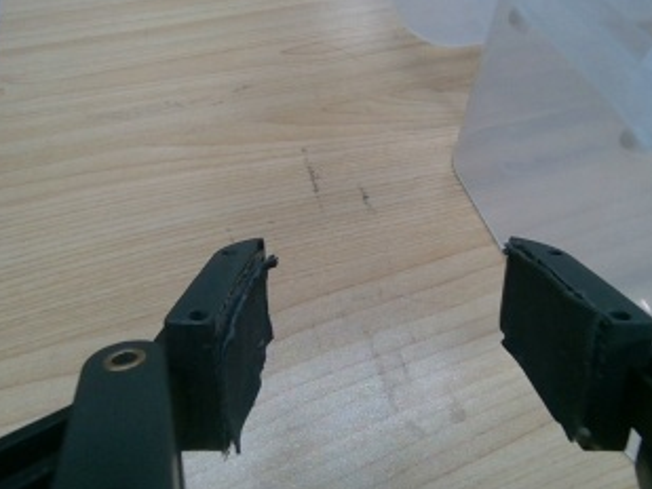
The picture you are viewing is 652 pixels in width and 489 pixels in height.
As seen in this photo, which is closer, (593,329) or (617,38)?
(593,329)

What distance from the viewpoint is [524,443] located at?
155mm

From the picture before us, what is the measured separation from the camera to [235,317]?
0.078 metres

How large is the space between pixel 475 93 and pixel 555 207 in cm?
6.3

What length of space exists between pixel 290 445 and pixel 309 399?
0.017 metres

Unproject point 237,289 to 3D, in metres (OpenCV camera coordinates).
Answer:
(-0.016, 0.008, 0.082)

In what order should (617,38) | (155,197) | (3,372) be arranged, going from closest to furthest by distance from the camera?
(617,38) < (3,372) < (155,197)

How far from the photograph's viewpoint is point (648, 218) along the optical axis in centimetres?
12.4

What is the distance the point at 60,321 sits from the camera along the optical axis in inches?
7.11

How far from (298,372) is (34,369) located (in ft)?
0.319

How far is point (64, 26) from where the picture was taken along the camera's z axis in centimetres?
28.6

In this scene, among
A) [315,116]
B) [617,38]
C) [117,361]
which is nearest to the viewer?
[117,361]

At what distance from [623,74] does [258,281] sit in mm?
105

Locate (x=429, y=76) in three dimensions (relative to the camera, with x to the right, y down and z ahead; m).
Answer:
(0.060, -0.097, 0.263)

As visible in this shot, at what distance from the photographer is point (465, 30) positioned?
0.276 meters

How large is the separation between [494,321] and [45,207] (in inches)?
7.99

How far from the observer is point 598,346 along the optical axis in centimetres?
6.9

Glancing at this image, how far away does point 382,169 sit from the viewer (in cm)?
22.4

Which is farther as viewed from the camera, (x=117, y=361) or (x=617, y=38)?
(x=617, y=38)

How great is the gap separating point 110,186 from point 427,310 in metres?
0.156

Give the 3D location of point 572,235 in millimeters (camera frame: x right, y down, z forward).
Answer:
(85, -3, 155)

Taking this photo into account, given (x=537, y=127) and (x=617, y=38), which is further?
(x=537, y=127)

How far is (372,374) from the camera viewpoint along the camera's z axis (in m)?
0.169
